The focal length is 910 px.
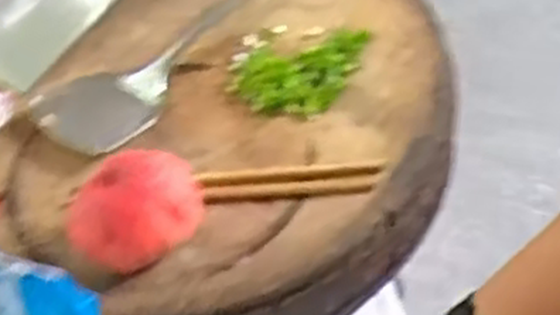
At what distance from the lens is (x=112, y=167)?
0.641 meters

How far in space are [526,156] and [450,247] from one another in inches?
11.98

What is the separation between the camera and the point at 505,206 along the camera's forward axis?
1.656m

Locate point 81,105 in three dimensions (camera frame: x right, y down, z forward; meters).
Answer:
(-0.167, -0.044, 0.788)

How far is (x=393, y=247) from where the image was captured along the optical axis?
0.697 metres

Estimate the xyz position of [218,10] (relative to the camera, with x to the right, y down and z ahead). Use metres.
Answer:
(-0.059, -0.142, 0.894)

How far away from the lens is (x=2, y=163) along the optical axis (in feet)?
2.489

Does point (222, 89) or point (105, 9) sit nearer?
point (222, 89)

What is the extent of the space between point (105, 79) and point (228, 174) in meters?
0.171

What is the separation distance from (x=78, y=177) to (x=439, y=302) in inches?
43.98

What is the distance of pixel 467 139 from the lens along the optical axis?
186.5cm

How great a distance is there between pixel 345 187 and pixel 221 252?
0.348 feet

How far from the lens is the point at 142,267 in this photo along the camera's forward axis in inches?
25.13

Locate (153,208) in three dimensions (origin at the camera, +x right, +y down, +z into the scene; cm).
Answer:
(-8.4, 3.4, 61.5)

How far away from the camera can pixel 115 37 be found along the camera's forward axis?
2.924 ft

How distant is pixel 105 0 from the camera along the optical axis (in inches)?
35.26

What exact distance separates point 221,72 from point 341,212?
198 millimetres

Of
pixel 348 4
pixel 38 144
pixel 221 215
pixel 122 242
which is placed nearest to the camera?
pixel 122 242

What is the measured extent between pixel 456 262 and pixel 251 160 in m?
1.061

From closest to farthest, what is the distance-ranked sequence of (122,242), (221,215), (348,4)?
(122,242) → (221,215) → (348,4)

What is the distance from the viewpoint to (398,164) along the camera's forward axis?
0.699m

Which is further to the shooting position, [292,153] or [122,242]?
[292,153]

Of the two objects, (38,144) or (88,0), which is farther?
(88,0)
